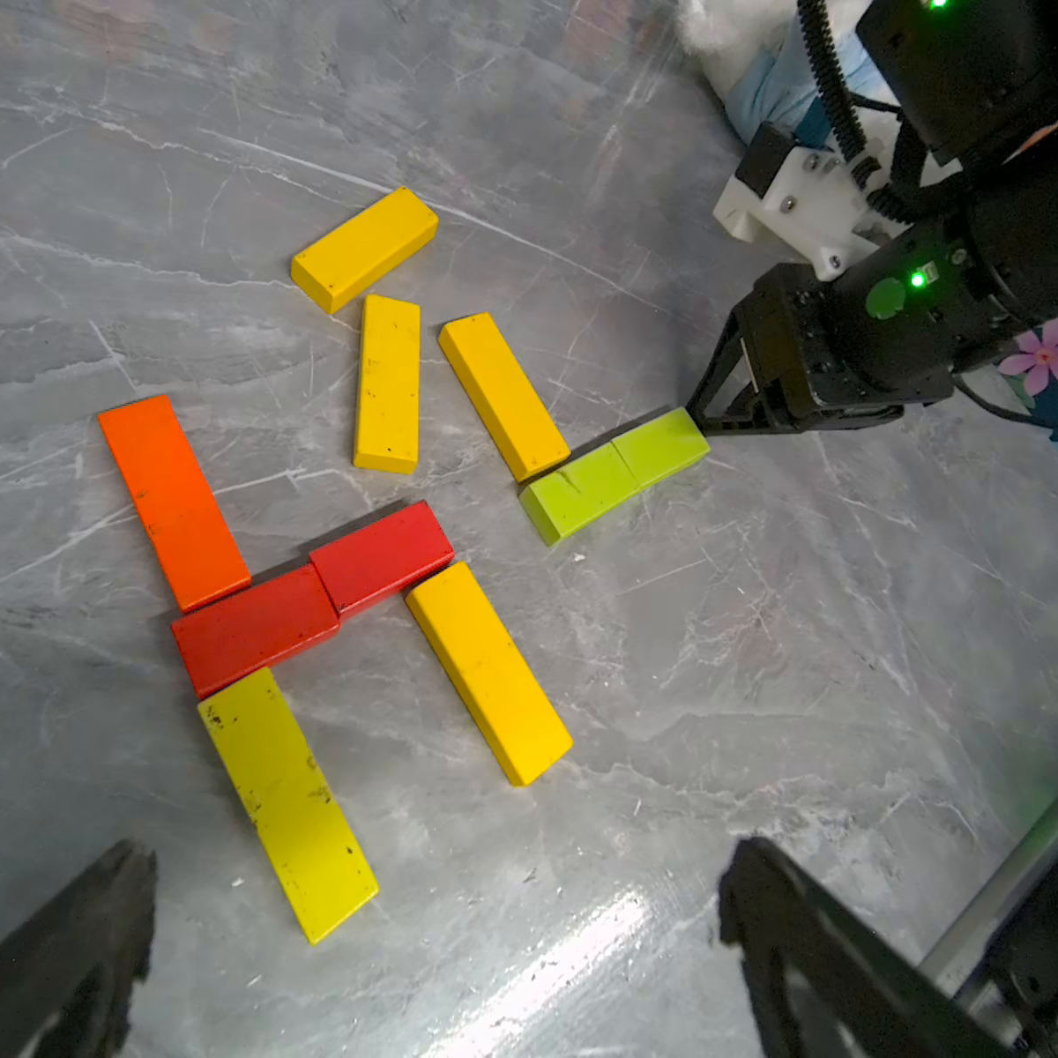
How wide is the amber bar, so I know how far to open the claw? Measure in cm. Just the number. 3.2
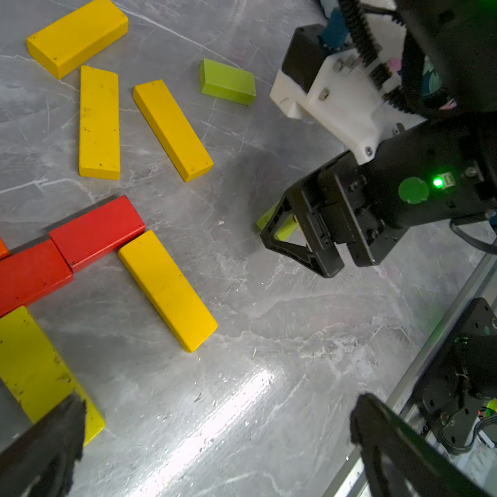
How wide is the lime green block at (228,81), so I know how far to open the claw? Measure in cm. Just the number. 3.6
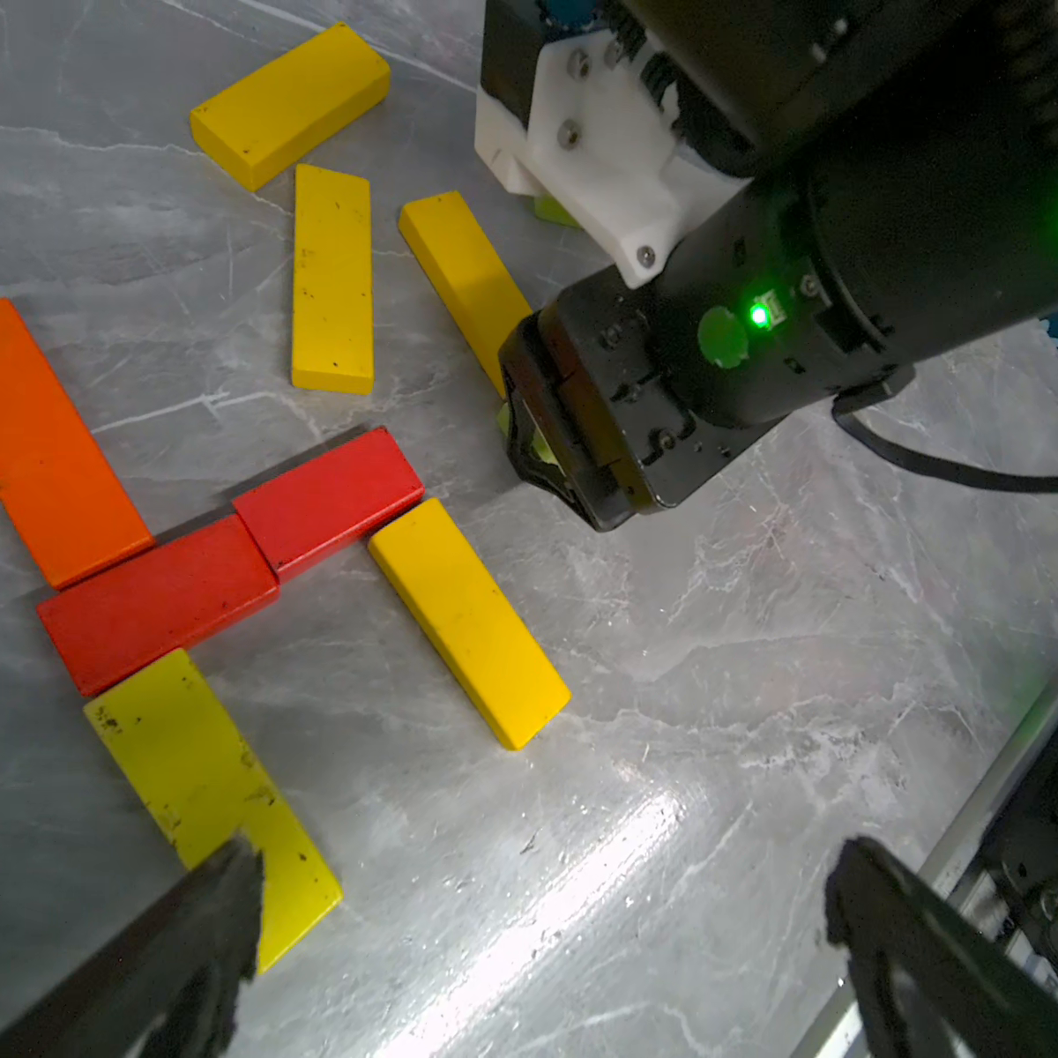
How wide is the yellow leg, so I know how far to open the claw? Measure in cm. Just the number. 3.1
